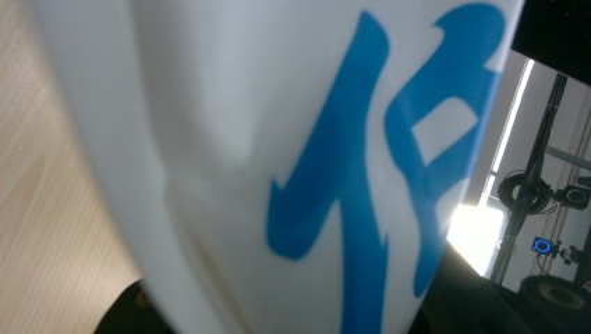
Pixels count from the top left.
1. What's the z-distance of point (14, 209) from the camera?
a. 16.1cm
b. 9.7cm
a
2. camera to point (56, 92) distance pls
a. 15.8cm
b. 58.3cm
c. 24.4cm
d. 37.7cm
a
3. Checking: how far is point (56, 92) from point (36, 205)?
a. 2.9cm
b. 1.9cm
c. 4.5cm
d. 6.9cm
d
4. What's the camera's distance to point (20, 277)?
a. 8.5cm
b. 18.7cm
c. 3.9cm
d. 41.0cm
b
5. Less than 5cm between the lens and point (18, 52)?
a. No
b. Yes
a
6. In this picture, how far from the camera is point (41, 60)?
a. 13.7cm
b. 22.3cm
a
